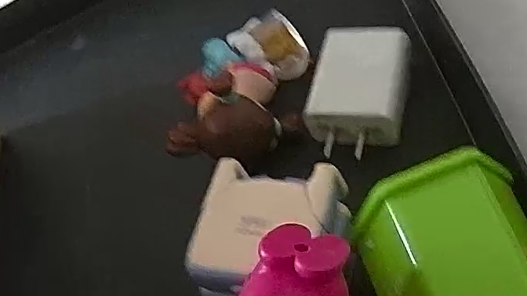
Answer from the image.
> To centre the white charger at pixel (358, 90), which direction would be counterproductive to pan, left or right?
left
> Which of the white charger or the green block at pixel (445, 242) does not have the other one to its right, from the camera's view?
the green block
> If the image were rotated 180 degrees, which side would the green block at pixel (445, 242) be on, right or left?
left
